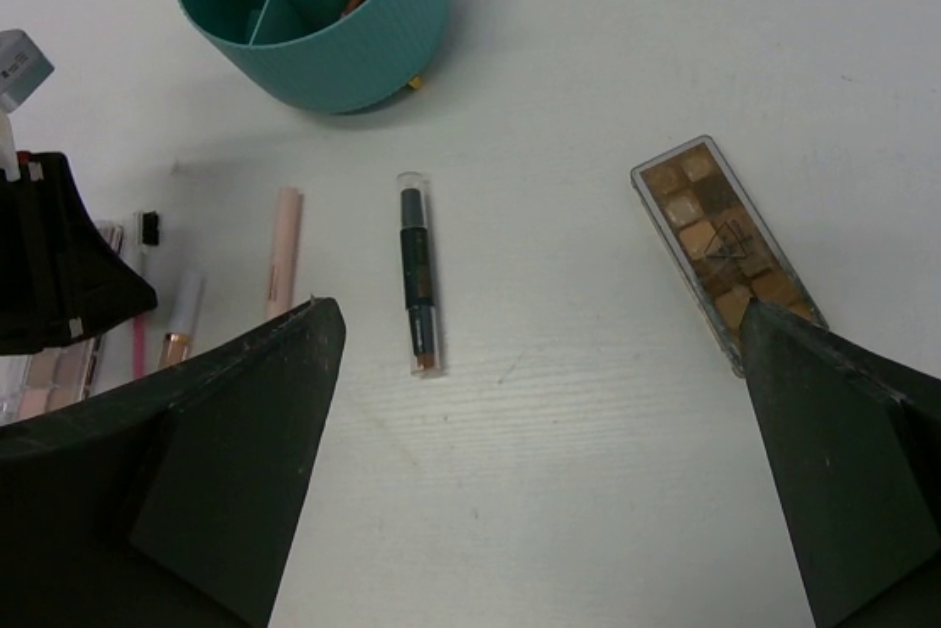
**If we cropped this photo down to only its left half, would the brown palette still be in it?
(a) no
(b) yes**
(a)

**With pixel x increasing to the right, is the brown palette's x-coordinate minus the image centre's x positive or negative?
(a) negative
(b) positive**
(b)

